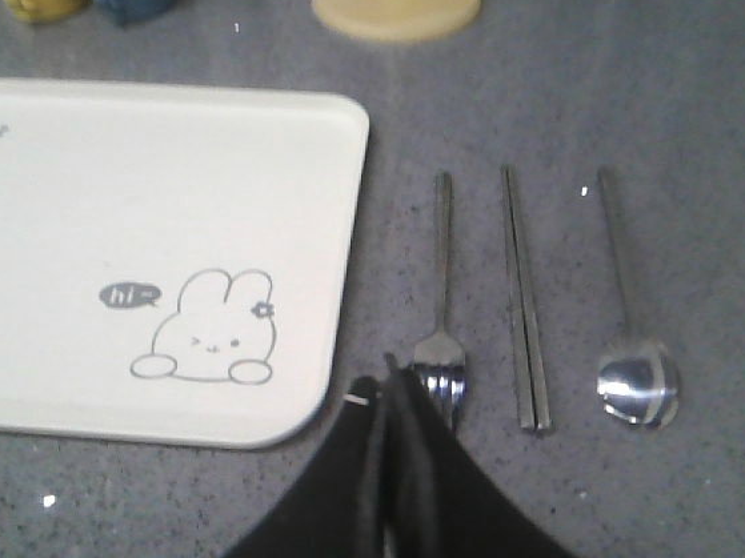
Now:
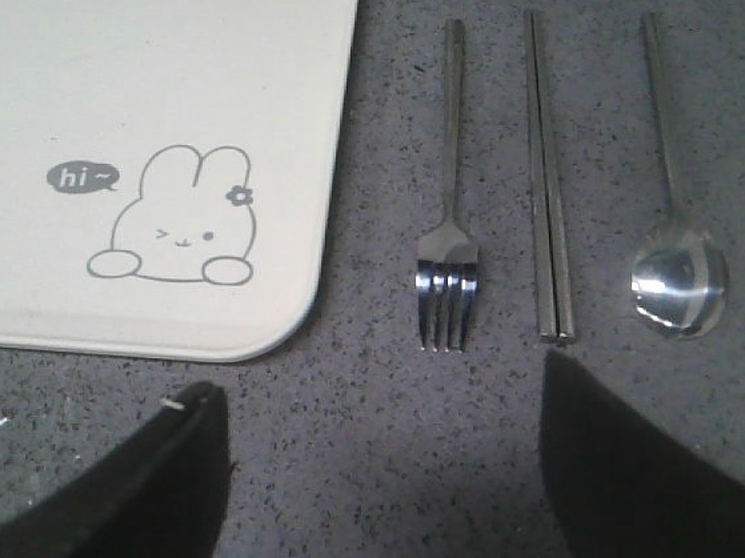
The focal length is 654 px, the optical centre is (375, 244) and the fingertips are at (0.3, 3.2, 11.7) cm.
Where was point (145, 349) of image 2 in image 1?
[178, 437]
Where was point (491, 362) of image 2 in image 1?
[479, 451]
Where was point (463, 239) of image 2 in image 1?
[452, 346]
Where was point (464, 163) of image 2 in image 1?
[453, 284]
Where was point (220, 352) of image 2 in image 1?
[242, 439]
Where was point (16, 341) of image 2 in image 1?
[65, 430]
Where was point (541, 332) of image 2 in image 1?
[522, 424]
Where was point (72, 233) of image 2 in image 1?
[119, 341]
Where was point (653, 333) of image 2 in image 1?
[619, 426]
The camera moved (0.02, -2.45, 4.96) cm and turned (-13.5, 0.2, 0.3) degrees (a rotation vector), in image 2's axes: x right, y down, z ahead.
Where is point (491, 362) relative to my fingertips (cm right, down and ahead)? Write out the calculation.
Match in image 1: (479, 451)
Lens distortion: small
With the camera's turn undone = (479, 451) rotated by (13.5, -0.2, -0.3) degrees = (473, 290)
Parallax in y = 290 - 362 = -72 px
Pixels from centre = 290 - 244 = 46 px
Depth = (focal length * move down - pixels from centre * move ahead) / parallax = (654 * (-2.45) - 46 * 4.96) / (-72) = (-1602.3 - 228.16) / (-72) = -1830.46 / (-72) = 25.4 cm
Right of the camera = (x - centre x) * depth / focal length = (491 - 375) * 25.4 / 654 = 4.5 cm
Down from the camera = (y - centre y) * depth / focal length = (362 - 244) * 25.4 / 654 = 4.6 cm
Offset = (right, down, depth) - fingertips = (4.5, 4.6, 25.4) - (0.3, 3.2, 11.7) = (4.2, 1.4, 13.7) cm
Is that point where the fingertips would close? no
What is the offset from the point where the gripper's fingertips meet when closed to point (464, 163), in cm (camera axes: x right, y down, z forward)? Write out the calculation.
Match in image 1: (453, 284)
Lens distortion: small
With the camera's turn undone = (453, 284) rotated by (13.5, -0.2, -0.3) degrees = (452, 128)
Parallax in y = 128 - 163 = -35 px
Pixels from centre = 128 - 244 = -116 px
Depth = (focal length * move down - pixels from centre * move ahead) / parallax = (654 * (-2.45) - (-116) * 4.96) / (-35) = (-1602.3 - (-575.36)) / (-35) = -1026.94 / (-35) = 29.3 cm
Right of the camera = (x - centre x) * depth / focal length = (464 - 375) * 29.3 / 654 = 4.0 cm
Down from the camera = (y - centre y) * depth / focal length = (163 - 244) * 29.3 / 654 = -3.6 cm
Offset = (right, down, depth) - fingertips = (4.0, -3.6, 29.3) - (0.3, 3.2, 11.7) = (3.7, -6.8, 17.6) cm
Is that point where the fingertips would close? no
